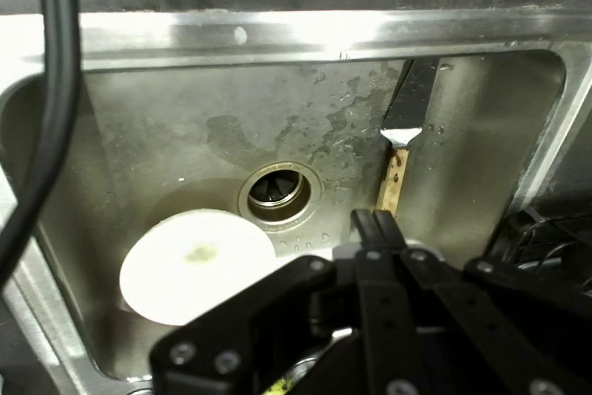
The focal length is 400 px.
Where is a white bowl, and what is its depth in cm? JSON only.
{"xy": [198, 269], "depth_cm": 50.8}
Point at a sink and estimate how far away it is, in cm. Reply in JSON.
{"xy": [280, 33], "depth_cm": 26.4}
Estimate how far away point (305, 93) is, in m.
0.447
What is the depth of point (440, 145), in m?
0.538
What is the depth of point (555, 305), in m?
0.102
